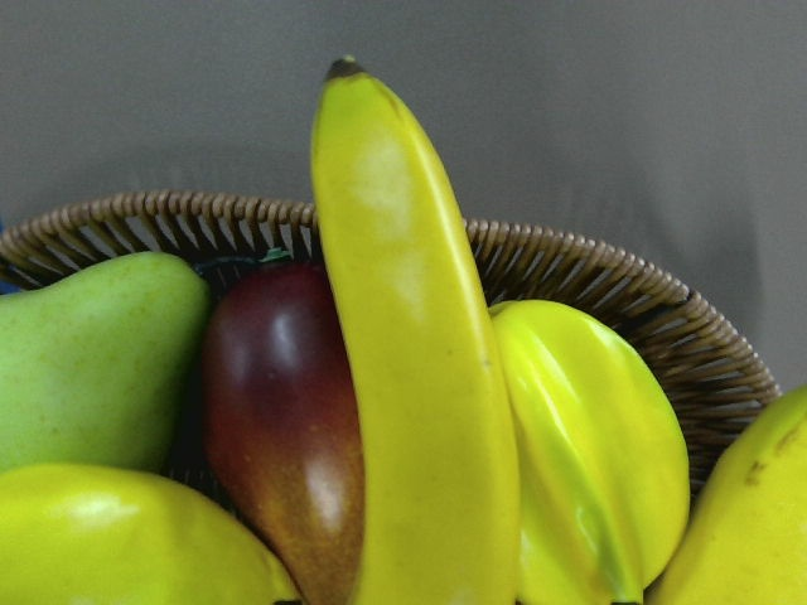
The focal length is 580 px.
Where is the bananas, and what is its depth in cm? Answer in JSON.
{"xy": [404, 378], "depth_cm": 12.8}
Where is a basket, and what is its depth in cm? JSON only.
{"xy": [607, 270], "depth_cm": 17.3}
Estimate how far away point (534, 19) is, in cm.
20.1
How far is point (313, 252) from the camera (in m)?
0.181
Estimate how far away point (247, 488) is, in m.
0.160
